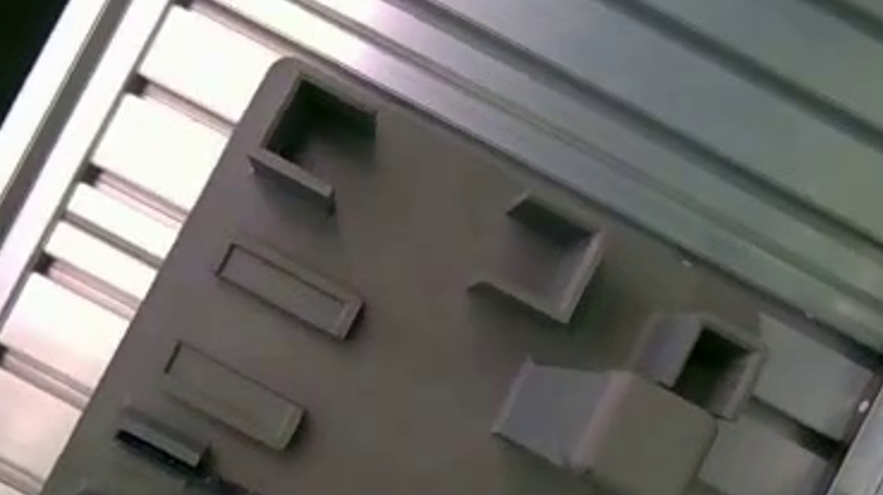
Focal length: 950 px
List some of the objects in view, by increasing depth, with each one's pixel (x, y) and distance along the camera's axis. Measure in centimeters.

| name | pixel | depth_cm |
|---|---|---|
| gray plastic block | [281, 159] | 32.8 |
| gray plastic block | [149, 434] | 34.1 |
| gray plastic block | [704, 359] | 35.5 |
| gray plastic block | [192, 376] | 35.5 |
| gray plastic block | [273, 278] | 35.7 |
| gray plastic block | [549, 254] | 36.4 |

